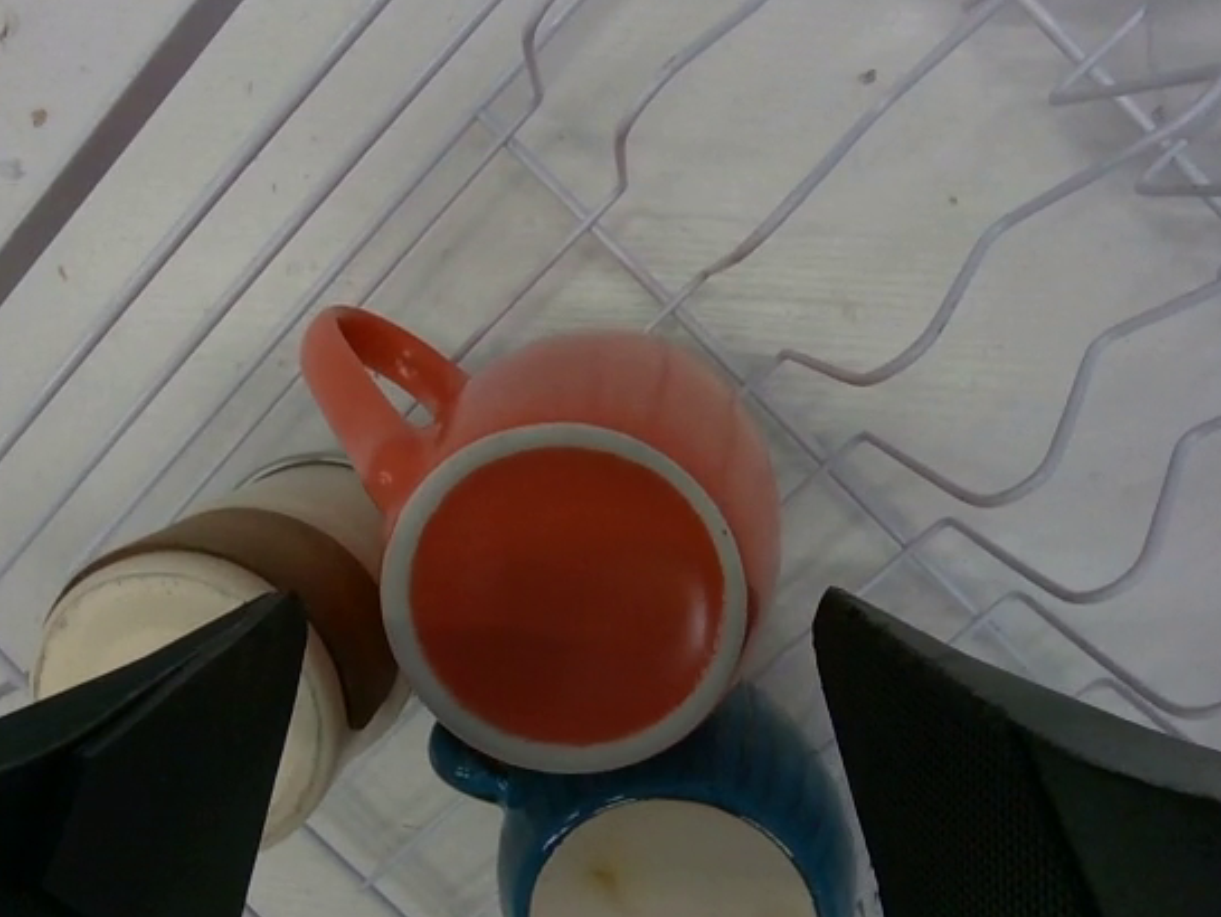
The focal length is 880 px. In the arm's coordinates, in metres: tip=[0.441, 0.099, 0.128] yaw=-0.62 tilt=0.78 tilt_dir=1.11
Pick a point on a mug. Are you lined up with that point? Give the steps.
Mug: at (580, 508)
Where the gripper would land if lowered straight down: (553, 589)
Gap right in the image ≈ 0.006 m
Gap up in the image ≈ 0.015 m
Image right, in the arm's axes = (cos(yaw), sin(yaw)) = (cos(-0.62), sin(-0.62)) = (0.814, -0.581)
Image up, in the arm's axes = (-sin(yaw), cos(yaw)) = (0.581, 0.814)
Move = gap right × image right + gap up × image up = 0.006 × (0.814, -0.581) + 0.015 × (0.581, 0.814) = (0.014, 0.009) m
Target = tip + move = (0.441, 0.099) + (0.014, 0.009) = (0.455, 0.108) m
Distance to move = √(0.014² + 0.009²) = 0.017 m
Lined up (within 0.02 m)? 0.017 < 0.02, so yes
